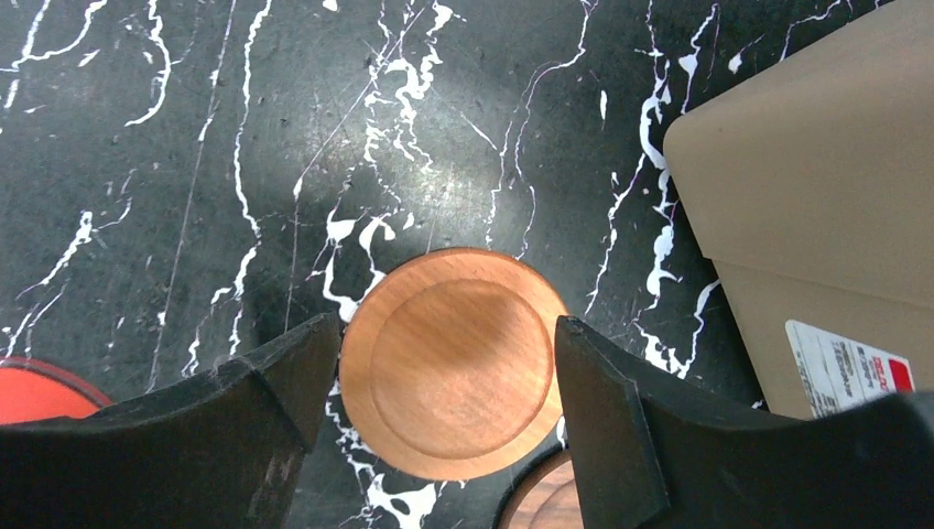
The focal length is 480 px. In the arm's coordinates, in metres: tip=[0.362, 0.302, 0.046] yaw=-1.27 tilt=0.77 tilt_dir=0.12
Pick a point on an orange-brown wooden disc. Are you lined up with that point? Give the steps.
Orange-brown wooden disc: pixel (448, 382)
Where the gripper would land, going straight down: (433, 310)
Gap right in the picture ≈ 0.005 m
Gap up in the picture ≈ -0.028 m
Picture right, in the arm's axes = (cos(yaw), sin(yaw)) = (cos(-1.27), sin(-1.27)) = (0.296, -0.955)
Picture up, in the arm's axes = (-sin(yaw), cos(yaw)) = (0.955, 0.296)
Move = gap right × picture right + gap up × picture up = 0.005 × (0.296, -0.955) + (-0.028) × (0.955, 0.296) = (-0.025, -0.013) m
Target = tip + move = (0.362, 0.302) + (-0.025, -0.013) = (0.337, 0.289) m
Length of the move = √((-0.025)² + (-0.013)²) = 0.028 m
Lined up (within 0.02 m)? 0.028 ≥ 0.02, so no
